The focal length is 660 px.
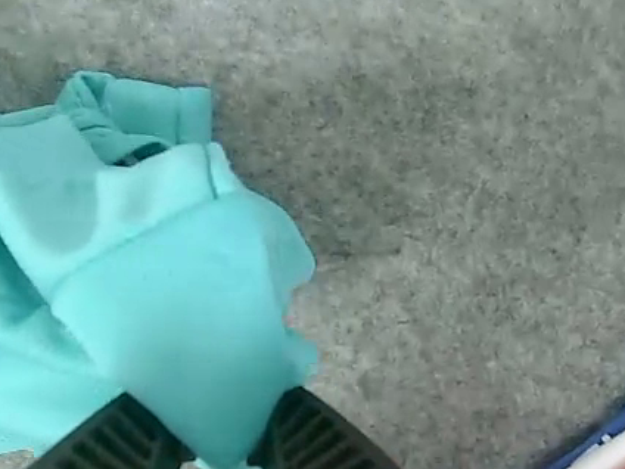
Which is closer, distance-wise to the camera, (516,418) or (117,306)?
(117,306)

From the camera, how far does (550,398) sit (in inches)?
9.85

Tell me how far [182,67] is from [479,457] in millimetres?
176

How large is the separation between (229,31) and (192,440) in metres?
0.145

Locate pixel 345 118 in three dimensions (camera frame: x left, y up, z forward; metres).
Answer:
(-0.011, 0.039, 0.228)

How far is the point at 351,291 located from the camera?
0.234 m

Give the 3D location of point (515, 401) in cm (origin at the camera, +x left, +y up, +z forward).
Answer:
(-7.5, -6.2, 24.8)

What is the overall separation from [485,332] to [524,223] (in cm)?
4.1

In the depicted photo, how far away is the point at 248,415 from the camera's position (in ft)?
0.395

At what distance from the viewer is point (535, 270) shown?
0.245 m

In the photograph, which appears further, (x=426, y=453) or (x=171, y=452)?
(x=426, y=453)

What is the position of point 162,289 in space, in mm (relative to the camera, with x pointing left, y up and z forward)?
(28, -10, 121)

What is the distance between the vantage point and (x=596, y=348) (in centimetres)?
25.2

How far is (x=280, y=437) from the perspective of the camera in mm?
113

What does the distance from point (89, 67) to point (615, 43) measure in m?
0.178

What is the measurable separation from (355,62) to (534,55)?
6.2cm

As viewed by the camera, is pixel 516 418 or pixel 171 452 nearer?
pixel 171 452

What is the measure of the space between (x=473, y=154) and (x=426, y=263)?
4.1cm

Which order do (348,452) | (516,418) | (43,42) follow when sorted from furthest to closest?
(516,418)
(43,42)
(348,452)

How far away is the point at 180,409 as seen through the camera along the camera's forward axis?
0.117 m

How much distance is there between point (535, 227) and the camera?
24.3cm

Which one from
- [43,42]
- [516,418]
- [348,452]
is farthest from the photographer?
[516,418]

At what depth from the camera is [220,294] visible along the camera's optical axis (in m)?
0.122
